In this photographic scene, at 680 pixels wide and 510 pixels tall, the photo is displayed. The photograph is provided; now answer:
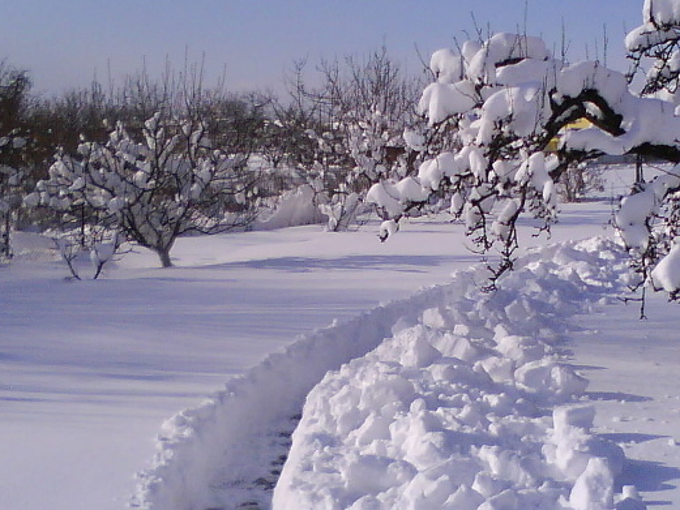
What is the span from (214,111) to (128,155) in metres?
3.16

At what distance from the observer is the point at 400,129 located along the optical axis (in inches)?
961

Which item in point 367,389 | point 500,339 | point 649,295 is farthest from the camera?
point 649,295

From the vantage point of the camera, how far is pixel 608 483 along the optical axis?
4.20m

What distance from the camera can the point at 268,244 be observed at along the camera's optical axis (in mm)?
20901

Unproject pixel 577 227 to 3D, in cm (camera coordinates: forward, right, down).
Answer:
(2091, 556, -64)

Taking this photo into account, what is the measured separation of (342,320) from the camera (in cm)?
967

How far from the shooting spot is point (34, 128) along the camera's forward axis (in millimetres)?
29517

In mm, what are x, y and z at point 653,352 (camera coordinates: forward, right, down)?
(7166, 2529, 792)

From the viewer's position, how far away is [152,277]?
13.8 m

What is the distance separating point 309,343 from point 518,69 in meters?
3.86

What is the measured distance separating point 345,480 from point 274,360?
9.96 feet

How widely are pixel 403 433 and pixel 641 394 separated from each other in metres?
1.68

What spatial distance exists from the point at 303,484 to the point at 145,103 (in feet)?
54.8

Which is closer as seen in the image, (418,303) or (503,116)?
(503,116)

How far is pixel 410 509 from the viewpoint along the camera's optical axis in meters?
4.27

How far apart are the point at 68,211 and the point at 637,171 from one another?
15166 millimetres

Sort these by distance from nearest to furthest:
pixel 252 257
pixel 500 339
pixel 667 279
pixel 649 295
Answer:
pixel 667 279 → pixel 500 339 → pixel 649 295 → pixel 252 257

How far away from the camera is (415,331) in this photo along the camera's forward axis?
8226mm

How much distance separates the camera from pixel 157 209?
1623 centimetres

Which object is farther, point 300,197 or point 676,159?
point 300,197

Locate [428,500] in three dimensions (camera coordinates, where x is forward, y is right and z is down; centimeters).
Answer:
(427, 42, 115)

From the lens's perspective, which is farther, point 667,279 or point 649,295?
point 649,295
